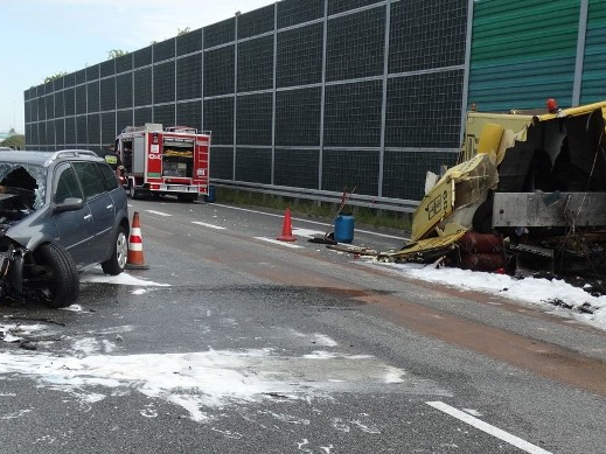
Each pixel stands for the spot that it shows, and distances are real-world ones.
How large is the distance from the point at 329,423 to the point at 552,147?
8282 millimetres

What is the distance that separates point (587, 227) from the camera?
10991 mm

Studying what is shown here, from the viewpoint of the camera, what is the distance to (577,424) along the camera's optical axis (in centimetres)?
472

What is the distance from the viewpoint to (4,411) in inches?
170

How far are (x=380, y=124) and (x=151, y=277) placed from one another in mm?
12207

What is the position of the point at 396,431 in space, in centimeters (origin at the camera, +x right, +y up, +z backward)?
(56, -123, -439)

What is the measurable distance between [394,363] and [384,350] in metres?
0.41

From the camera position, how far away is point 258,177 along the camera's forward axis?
27078mm

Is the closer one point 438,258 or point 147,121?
point 438,258

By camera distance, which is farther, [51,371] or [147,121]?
[147,121]

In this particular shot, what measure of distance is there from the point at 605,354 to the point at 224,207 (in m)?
18.9

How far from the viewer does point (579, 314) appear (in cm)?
842

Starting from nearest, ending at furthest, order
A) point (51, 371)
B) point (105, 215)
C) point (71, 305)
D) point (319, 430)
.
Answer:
point (319, 430), point (51, 371), point (71, 305), point (105, 215)

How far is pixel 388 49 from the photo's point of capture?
20.2 metres

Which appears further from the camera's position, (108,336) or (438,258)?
(438,258)

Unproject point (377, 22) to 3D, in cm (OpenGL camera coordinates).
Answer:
(211, 583, -2073)

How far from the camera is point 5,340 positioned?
5956mm

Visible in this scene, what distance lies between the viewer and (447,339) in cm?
691

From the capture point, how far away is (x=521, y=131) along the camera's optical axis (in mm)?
11135

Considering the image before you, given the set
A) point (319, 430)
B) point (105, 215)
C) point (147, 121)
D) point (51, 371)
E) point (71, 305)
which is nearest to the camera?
point (319, 430)

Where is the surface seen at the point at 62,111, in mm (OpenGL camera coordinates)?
(-18746, 9026, -54736)

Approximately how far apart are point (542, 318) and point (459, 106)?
1061cm

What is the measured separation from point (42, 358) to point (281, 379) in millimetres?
1891
